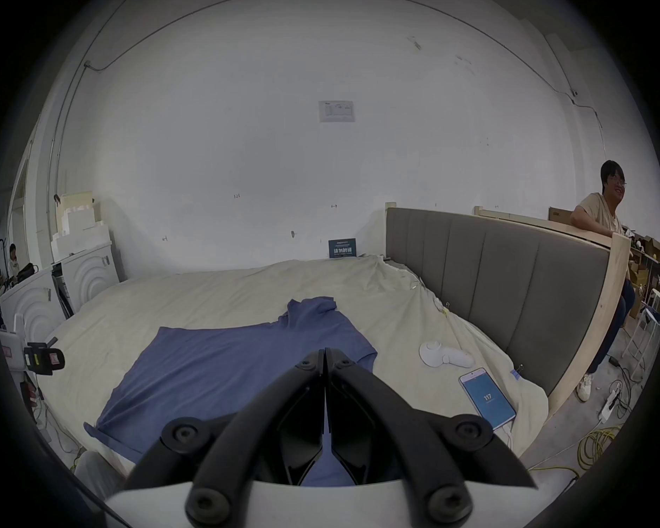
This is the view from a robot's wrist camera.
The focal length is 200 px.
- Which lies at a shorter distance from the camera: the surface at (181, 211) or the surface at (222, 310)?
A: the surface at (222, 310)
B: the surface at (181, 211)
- A: the surface at (222, 310)
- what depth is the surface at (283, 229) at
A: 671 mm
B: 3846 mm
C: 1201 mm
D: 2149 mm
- C: 1201 mm
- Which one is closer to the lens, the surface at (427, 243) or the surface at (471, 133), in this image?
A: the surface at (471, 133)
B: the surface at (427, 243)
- B: the surface at (427, 243)
